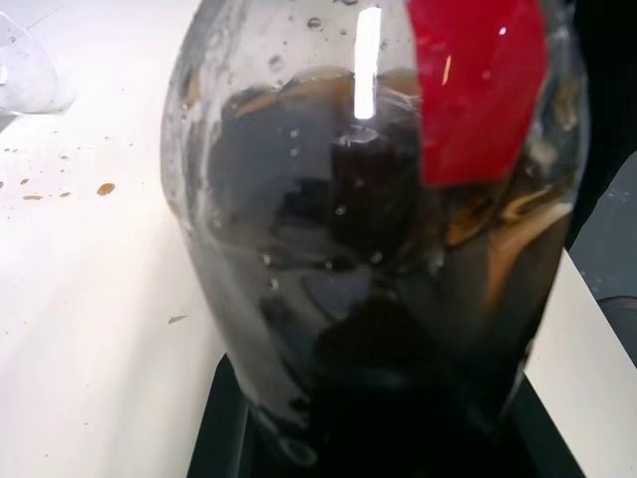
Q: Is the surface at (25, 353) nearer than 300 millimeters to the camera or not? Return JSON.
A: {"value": true}
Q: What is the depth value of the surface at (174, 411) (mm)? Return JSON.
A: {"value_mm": 129}
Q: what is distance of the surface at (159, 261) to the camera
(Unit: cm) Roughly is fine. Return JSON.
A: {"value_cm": 17}
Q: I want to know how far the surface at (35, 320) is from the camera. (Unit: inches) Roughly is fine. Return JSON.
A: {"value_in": 6}
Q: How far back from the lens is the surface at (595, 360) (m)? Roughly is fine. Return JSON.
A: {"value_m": 0.14}
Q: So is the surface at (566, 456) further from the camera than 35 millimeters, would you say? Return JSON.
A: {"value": true}
